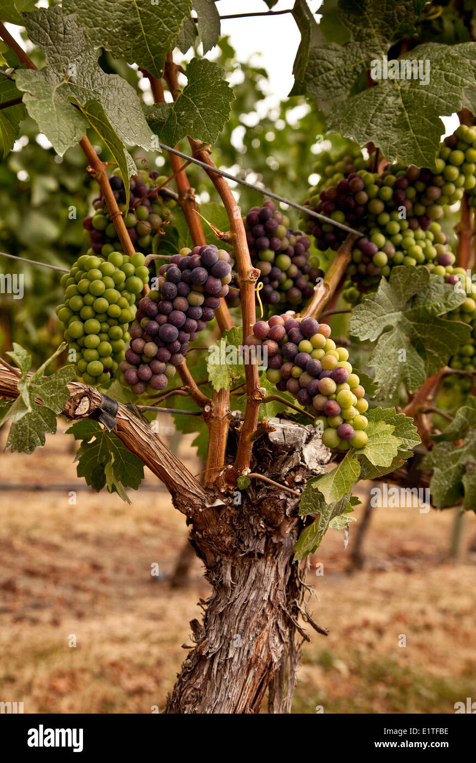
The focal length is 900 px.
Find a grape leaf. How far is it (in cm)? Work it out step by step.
Location: (76, 86)
Opposite edges: (25, 15), (146, 149)
Apparent span = √((146 - 25)² + (149 - 15)²) = 181 px
Actual span ≈ 12.1 cm
Distance = focal length · actual span / apparent span = 900 · 12.1 / 181 = 60.2 cm
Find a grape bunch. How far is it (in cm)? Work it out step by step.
Location: (174, 316)
Opposite edges: (131, 389), (214, 246)
Apparent span = √((214 - 131)² + (389 - 246)²) = 165 px
Actual span ≈ 11.9 cm
Distance = focal length · actual span / apparent span = 900 · 11.9 / 165 = 64.9 cm
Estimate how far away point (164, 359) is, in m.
0.65
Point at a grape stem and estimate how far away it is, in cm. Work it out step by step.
Location: (222, 313)
Opposite edges: (167, 54), (216, 478)
Apparent span = √((216 - 167)² + (478 - 54)²) = 427 px
Actual span ≈ 34.1 cm
Distance = focal length · actual span / apparent span = 900 · 34.1 / 427 = 71.9 cm
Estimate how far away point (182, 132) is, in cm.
67.1
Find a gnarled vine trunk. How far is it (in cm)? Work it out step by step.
Location: (252, 590)
Opposite edges: (225, 711), (289, 422)
Apparent span = √((289 - 225)² + (711 - 422)²) = 296 px
Actual span ≈ 23.6 cm
Distance = focal length · actual span / apparent span = 900 · 23.6 / 296 = 71.8 cm
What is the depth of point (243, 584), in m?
0.72
